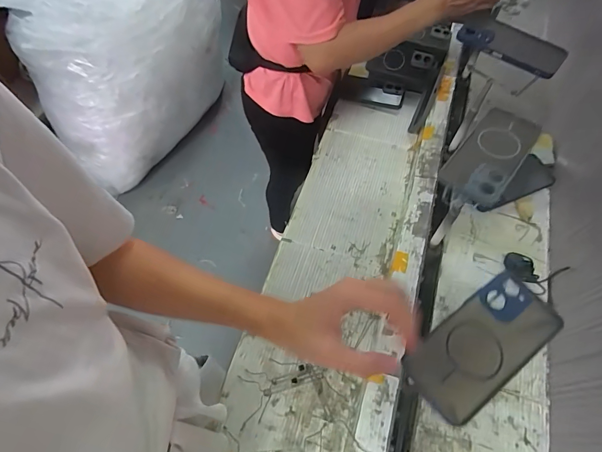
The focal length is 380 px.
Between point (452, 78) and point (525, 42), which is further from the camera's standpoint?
point (452, 78)

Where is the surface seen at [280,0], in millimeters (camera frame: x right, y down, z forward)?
(-36, -403, 670)

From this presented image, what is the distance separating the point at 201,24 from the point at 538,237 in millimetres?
1503

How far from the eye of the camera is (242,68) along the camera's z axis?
0.969m

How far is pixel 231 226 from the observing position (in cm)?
185.1

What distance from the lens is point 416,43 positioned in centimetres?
106.0

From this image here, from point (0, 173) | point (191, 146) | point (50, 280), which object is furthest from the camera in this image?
point (191, 146)

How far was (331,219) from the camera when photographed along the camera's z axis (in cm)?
84.4

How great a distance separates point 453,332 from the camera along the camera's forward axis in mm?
373

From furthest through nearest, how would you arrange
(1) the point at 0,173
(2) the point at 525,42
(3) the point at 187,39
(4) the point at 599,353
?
1. (3) the point at 187,39
2. (2) the point at 525,42
3. (4) the point at 599,353
4. (1) the point at 0,173

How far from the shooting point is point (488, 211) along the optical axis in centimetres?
75.0

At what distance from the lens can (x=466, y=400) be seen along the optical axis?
0.350 metres

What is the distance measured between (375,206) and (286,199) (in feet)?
1.914

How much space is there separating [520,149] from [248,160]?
159.9 centimetres

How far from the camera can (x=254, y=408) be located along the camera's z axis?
0.646m

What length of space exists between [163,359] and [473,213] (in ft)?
2.027

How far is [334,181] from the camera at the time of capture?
90.5cm

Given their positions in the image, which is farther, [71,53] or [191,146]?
[191,146]

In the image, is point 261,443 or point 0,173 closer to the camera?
point 0,173

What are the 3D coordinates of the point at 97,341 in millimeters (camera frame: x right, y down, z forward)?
(-165, 94, 305)

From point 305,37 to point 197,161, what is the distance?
1.490m

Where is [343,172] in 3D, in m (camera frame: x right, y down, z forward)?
(0.103, -0.131, 0.916)

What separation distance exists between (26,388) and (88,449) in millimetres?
81
